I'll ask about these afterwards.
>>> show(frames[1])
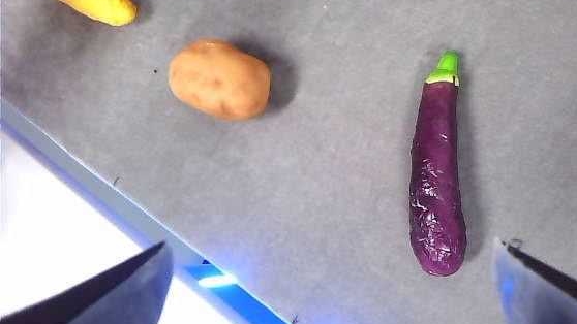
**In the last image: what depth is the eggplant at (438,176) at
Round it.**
34cm

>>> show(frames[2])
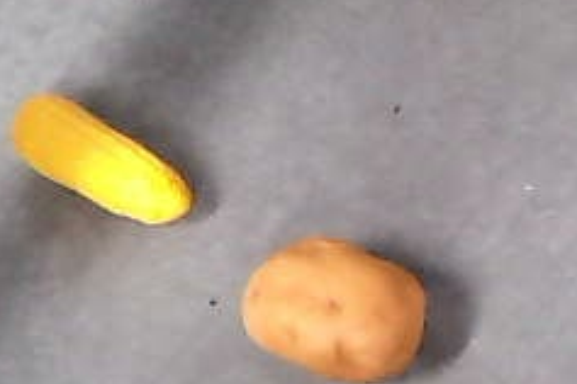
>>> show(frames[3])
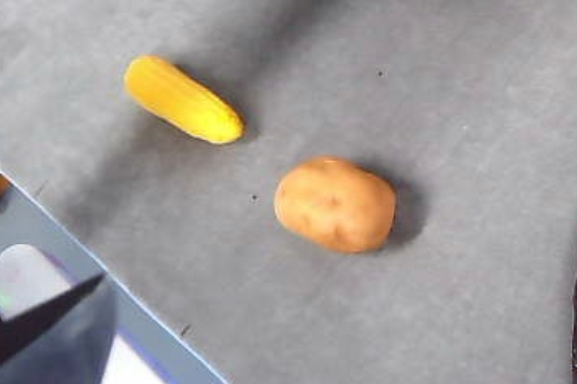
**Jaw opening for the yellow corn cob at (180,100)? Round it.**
4cm

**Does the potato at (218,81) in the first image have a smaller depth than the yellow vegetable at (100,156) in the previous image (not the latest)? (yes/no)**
yes

